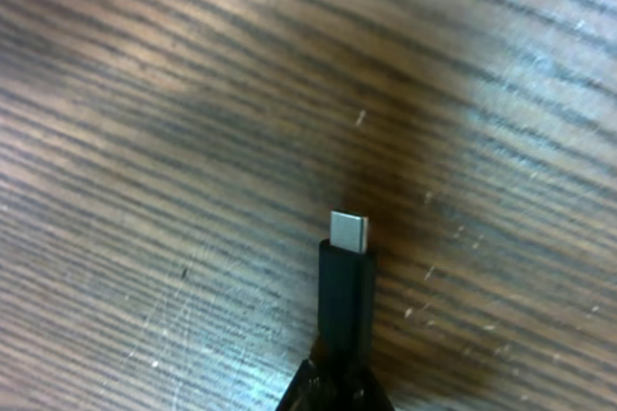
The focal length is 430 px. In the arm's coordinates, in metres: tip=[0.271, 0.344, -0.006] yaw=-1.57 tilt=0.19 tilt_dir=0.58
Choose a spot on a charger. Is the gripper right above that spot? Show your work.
Charger: at (344, 302)
Going straight down, the gripper lands at: (347, 376)
Gap right in the image: about 0.000 m
Gap up in the image: about 0.021 m
Image right, in the arm's axes = (cos(yaw), sin(yaw)) = (cos(-1.57), sin(-1.57)) = (0.001, -1.000)
Image up, in the arm's axes = (-sin(yaw), cos(yaw)) = (1.000, 0.001)
Move = gap right * image right + gap up * image up = 0.000 * (0.001, -1.000) + 0.021 * (1.000, 0.001) = (0.021, 0.000) m
Target = tip + move = (0.271, 0.344) + (0.021, 0.000) = (0.292, 0.344) m
Distance to move = sqrt(0.021^2 + 0.000^2) = 0.021 m
Lined up (within 0.02 m)? 0.021 >= 0.02, so no
